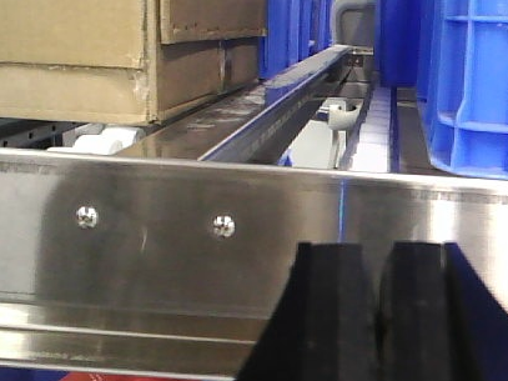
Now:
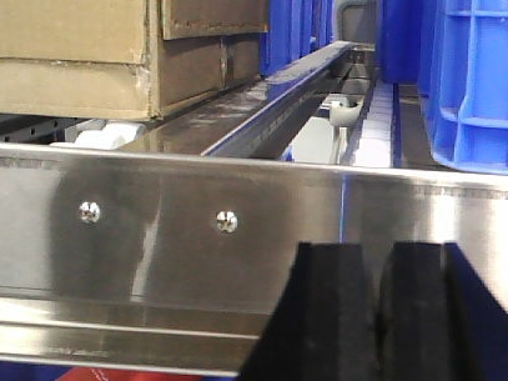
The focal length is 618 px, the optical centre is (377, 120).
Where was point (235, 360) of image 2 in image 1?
[232, 365]
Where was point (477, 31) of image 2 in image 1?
[474, 36]
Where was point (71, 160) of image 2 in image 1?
[69, 165]
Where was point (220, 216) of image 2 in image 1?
[217, 221]
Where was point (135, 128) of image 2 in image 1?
[133, 132]
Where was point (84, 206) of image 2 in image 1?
[81, 211]
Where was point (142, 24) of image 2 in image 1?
[141, 29]
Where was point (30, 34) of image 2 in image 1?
[29, 38]
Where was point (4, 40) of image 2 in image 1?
[2, 45]
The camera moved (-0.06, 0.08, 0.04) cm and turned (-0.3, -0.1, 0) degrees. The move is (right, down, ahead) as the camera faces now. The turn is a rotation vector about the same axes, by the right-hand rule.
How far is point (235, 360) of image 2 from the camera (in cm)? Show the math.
Same point in image 1: (232, 365)
Lens distortion: small
Corrected for the turn = (232, 365) rotated by (0.3, 0.1, 0) degrees = (233, 361)
Disparity in x = 233 − 235 = -2 px, too small to triangulate
Depth ≈ 26.4 cm
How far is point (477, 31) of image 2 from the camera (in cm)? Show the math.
Same point in image 1: (474, 36)
Lens distortion: small
Corrected for the turn = (474, 36) rotated by (0.3, 0.1, 0) degrees = (475, 33)
Disparity in x = 475 − 477 = -2 px, too small to triangulate
Depth ≈ 29.7 cm
